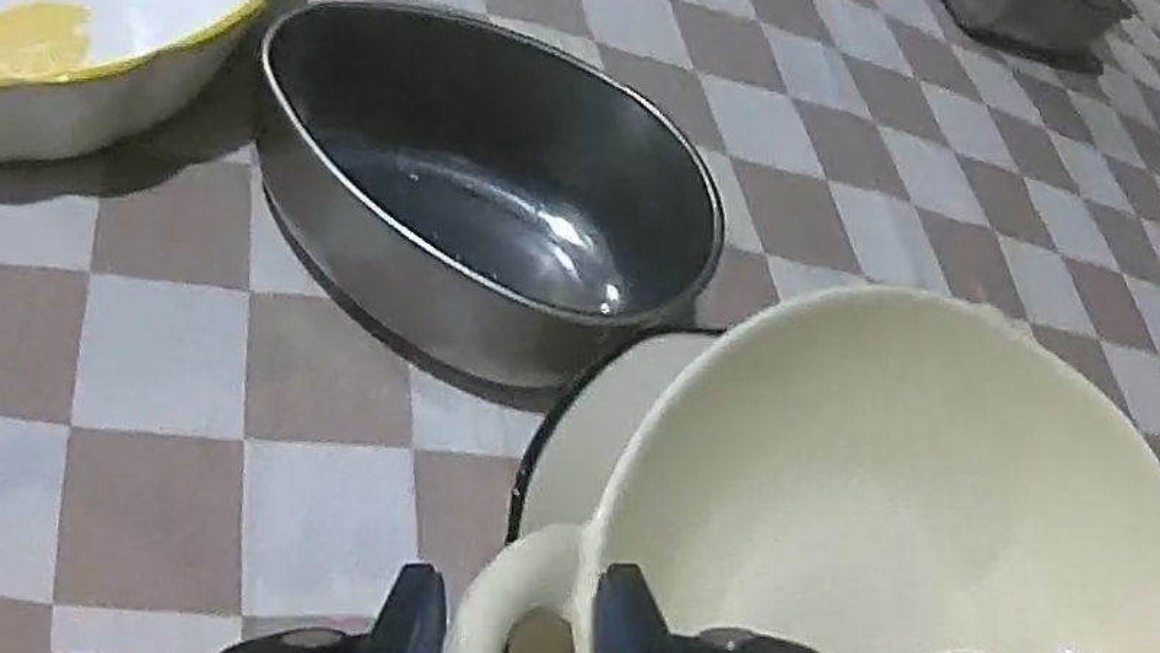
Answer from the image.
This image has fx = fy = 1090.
Question: Is a small leftward camera yaw a good way to centre the cream bowl near (905, 517)?
Answer: no

Question: Is a right pan the correct fix for the cream bowl near (905, 517) being off-centre?
Answer: yes

